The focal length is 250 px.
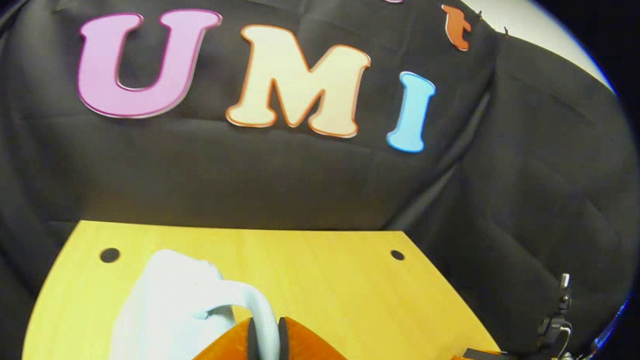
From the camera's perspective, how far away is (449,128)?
2.732ft

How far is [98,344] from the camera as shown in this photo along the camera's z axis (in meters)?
0.197

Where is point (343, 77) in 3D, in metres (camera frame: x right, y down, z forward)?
(0.073, -0.309, 0.611)

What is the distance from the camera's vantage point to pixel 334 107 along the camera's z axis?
0.636 metres

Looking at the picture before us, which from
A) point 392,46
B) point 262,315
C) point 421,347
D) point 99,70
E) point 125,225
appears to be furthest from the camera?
point 392,46

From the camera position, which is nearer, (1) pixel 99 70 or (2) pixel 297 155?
(1) pixel 99 70

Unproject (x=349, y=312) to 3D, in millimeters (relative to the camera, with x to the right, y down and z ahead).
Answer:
(78, 327, 478)

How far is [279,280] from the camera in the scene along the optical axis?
1.696ft

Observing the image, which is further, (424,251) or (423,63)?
(424,251)

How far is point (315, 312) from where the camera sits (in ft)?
1.493

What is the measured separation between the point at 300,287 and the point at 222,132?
0.445 metres

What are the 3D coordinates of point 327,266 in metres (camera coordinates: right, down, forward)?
(0.025, 0.254, 0.613)

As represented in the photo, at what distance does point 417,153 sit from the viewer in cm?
81.9

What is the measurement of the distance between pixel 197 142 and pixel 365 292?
578 mm

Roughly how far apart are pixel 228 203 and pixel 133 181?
0.263 m

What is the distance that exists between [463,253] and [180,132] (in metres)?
1.111

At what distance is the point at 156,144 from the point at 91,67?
286 millimetres

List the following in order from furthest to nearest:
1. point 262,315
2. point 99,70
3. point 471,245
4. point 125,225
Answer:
point 471,245 → point 125,225 → point 99,70 → point 262,315

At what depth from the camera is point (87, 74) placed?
32.1cm

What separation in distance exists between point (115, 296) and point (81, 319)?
9.9 centimetres

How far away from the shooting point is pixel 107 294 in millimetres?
303

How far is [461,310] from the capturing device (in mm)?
562

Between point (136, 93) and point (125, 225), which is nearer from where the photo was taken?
point (136, 93)
